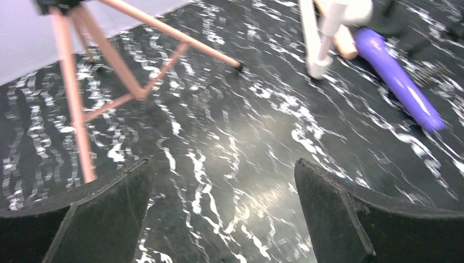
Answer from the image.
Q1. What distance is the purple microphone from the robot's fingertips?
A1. About 43.1 cm.

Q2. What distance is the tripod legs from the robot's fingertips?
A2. About 27.5 cm.

